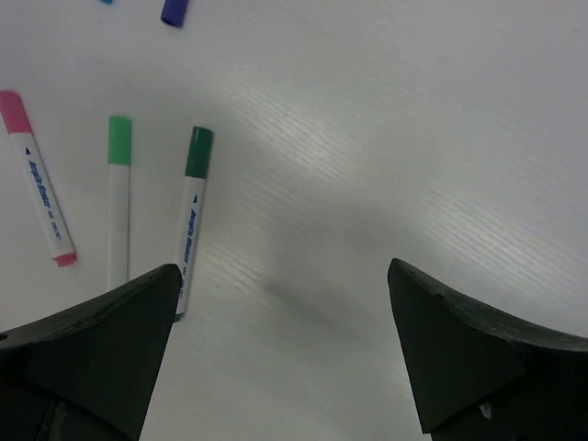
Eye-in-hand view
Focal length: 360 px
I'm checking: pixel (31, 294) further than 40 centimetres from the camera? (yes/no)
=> No
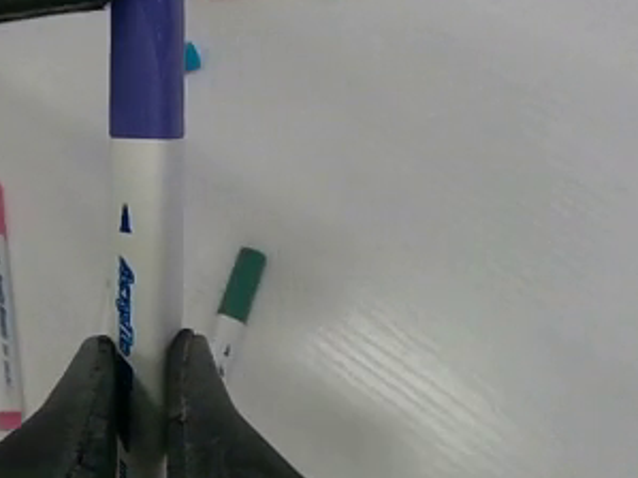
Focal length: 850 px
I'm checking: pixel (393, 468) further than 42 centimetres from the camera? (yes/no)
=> No
